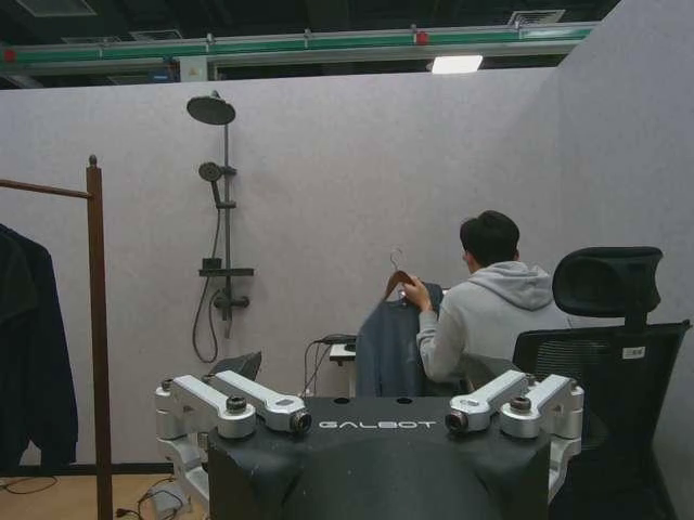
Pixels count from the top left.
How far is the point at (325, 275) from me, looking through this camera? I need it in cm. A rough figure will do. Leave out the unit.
228
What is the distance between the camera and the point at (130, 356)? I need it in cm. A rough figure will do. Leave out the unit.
231
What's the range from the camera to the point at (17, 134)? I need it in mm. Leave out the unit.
2351
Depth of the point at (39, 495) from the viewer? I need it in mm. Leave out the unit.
2122
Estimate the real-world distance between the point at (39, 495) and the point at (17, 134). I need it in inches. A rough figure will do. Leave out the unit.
76
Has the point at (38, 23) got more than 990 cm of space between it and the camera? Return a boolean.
False
